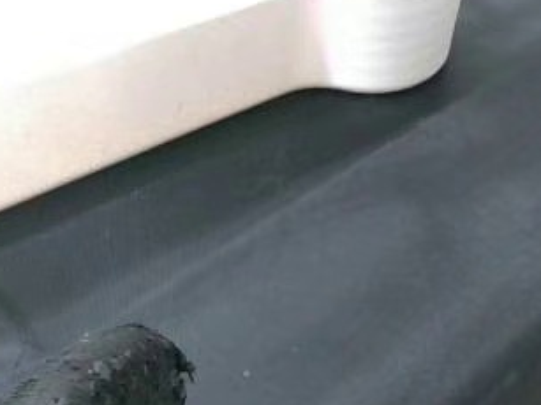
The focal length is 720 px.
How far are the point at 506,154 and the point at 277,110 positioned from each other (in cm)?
7.9

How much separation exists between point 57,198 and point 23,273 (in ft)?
0.098

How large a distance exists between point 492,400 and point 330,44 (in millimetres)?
128

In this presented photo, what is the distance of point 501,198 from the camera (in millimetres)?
211

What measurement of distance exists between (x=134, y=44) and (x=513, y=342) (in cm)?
13.4

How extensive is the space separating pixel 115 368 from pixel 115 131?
5.96 inches

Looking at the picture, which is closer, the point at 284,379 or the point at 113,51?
the point at 284,379

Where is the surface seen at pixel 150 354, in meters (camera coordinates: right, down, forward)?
(-0.015, 0.020, 0.093)

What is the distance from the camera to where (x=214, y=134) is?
0.245m

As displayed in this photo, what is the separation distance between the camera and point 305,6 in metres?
0.234

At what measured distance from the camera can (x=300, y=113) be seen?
24.9 cm

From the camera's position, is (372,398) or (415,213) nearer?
(372,398)

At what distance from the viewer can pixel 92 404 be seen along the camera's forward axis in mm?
76

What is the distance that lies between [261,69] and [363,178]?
1.98 inches

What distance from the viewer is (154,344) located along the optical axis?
0.096 metres

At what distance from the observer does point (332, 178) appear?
0.732 ft

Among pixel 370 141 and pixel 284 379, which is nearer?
pixel 284 379

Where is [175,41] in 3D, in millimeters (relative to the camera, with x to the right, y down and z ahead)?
(-27, -47, 220)

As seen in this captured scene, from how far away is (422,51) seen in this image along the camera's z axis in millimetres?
243

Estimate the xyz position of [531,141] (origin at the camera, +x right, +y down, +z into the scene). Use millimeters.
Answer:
(84, -20, 228)

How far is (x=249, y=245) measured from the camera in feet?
0.681
